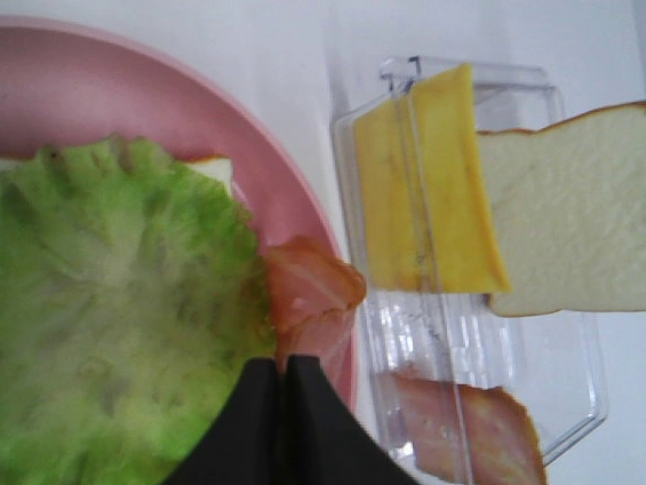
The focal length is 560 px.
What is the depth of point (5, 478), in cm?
15.0
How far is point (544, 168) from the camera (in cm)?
29.8
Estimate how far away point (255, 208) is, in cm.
22.3
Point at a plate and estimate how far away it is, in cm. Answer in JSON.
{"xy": [7, 85], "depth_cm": 17.0}
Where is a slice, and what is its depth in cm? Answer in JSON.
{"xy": [566, 183], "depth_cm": 29.2}
